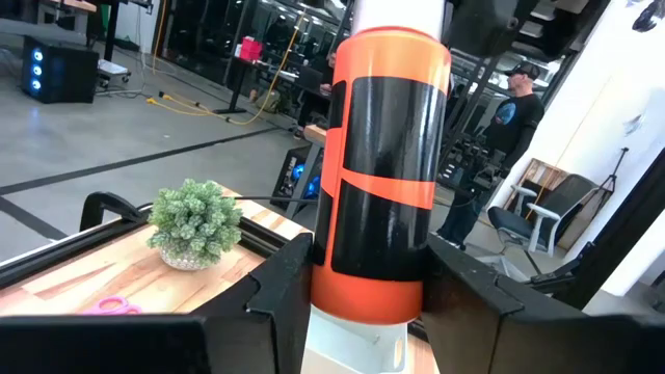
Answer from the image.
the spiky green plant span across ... 134 mm
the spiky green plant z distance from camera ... 502 mm
